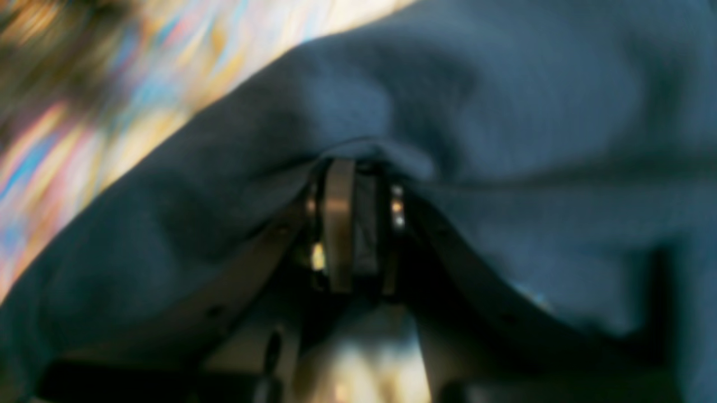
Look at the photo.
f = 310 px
### How far is the surface at (46, 188) from where the picture was taken? Use a full sentence.
The range from the camera to the surface at (46, 188) is 12.6 cm.

### How far is the surface at (287, 106) from where the picture was taken? Use a full sentence.
The range from the camera to the surface at (287, 106) is 11.0 cm.

### How far is the surface at (426, 46) from where the picture was taken? Use a full sentence.
The range from the camera to the surface at (426, 46) is 11.1 cm.

### How far is the surface at (544, 168) from where the picture was taken? Use a full sentence.
The range from the camera to the surface at (544, 168) is 11.1 cm.

